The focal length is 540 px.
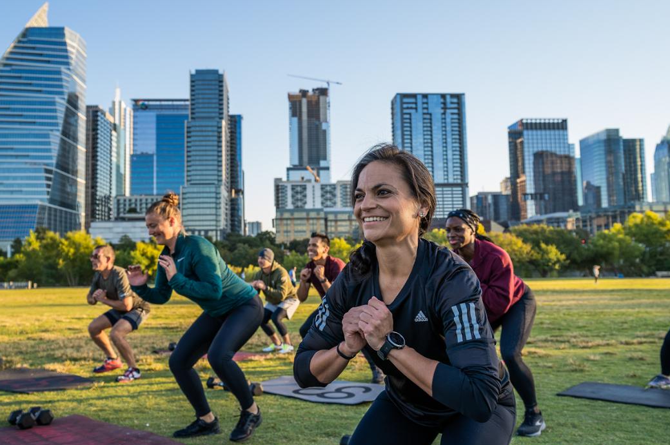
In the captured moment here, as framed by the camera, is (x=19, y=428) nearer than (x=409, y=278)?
No

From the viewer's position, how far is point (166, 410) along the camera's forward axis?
6.45m

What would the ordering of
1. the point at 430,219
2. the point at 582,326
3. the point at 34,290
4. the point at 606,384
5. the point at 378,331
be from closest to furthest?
1. the point at 378,331
2. the point at 430,219
3. the point at 606,384
4. the point at 582,326
5. the point at 34,290

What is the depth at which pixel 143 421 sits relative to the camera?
19.4 ft

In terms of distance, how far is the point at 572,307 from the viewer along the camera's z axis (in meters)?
22.8

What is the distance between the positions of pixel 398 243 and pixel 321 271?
5871 mm

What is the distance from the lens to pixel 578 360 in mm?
10038

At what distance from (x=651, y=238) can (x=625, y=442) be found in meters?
83.3

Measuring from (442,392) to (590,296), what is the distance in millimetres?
31072

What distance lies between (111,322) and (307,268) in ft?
11.4

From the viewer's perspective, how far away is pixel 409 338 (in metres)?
2.44

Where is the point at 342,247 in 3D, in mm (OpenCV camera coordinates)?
(853, 3073, 66096)

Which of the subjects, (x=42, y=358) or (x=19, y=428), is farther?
(x=42, y=358)

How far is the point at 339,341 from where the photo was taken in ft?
8.60

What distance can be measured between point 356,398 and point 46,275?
82706 millimetres

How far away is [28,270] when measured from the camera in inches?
3090

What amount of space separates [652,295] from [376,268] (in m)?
33.1

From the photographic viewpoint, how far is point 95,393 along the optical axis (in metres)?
7.36

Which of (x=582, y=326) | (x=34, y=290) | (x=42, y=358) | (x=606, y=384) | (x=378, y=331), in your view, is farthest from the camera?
(x=34, y=290)

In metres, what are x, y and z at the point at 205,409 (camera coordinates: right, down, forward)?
(-1.32, 1.90, 5.45)

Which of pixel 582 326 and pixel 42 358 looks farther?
pixel 582 326

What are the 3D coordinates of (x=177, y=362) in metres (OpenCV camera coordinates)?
(-1.58, 1.39, 5.31)

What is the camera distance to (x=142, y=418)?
6.05m
